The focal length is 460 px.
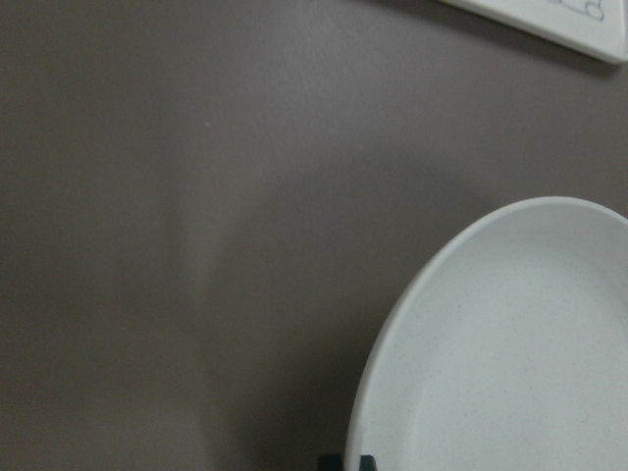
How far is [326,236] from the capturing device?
196 mm

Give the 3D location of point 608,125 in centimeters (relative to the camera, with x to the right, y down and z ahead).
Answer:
(17.6, -6.8, 27.2)

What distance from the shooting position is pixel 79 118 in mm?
170

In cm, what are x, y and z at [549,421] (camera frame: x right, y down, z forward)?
(10.3, 8.0, 19.9)

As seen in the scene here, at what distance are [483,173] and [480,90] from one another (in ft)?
0.145

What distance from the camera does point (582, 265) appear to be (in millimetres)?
203

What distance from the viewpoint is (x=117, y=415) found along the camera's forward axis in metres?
0.164

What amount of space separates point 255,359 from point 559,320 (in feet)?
0.445

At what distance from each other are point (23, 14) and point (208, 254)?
0.109m

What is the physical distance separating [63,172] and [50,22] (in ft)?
0.183

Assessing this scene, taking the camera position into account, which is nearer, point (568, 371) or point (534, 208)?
point (534, 208)

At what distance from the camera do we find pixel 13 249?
15.7cm

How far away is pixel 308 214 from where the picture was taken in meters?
0.194

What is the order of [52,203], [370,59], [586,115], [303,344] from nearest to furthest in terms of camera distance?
[52,203] < [303,344] < [370,59] < [586,115]

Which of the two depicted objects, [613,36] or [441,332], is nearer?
[441,332]

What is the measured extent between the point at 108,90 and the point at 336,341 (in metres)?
0.136

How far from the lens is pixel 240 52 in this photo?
19.2 cm

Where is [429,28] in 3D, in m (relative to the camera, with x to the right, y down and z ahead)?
(0.058, -0.107, 0.232)

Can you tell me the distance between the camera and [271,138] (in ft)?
0.631

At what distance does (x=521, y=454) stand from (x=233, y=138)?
0.180 meters

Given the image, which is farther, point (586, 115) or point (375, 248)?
point (586, 115)

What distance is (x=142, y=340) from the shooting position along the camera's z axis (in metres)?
0.169

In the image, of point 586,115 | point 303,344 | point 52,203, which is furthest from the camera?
point 586,115
